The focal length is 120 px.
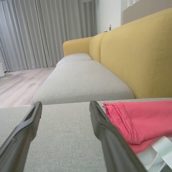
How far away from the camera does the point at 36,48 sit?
11.321ft

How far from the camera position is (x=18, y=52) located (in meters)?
3.425

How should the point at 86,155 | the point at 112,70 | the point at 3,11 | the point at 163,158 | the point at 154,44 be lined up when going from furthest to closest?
the point at 3,11
the point at 112,70
the point at 154,44
the point at 86,155
the point at 163,158

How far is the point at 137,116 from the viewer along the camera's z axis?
9.21 inches

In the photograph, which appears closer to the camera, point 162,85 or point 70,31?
point 162,85

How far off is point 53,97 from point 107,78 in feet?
1.166

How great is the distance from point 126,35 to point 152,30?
26.2 cm

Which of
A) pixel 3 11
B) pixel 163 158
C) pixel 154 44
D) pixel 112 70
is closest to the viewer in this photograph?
pixel 163 158

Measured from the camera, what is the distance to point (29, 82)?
2182 mm

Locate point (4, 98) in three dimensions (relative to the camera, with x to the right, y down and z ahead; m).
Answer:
(-1.143, 0.166, 1.475)

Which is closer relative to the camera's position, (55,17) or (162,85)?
(162,85)

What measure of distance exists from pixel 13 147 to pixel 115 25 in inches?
84.45

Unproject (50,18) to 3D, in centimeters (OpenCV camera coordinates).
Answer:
(-98.5, -188.1, 326.3)

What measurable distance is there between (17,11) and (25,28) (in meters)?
0.462

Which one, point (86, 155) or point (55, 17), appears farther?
point (55, 17)

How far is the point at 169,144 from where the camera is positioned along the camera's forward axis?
0.184 metres

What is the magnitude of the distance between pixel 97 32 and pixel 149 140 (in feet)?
11.947

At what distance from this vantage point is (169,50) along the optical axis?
51.0 cm

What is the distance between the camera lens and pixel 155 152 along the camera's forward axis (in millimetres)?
188

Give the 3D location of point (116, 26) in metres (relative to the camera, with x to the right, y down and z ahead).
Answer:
(0.427, -0.860, 1.866)

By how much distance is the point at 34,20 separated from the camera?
10.575 ft

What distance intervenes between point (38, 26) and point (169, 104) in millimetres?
3802

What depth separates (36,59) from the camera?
3.547 m
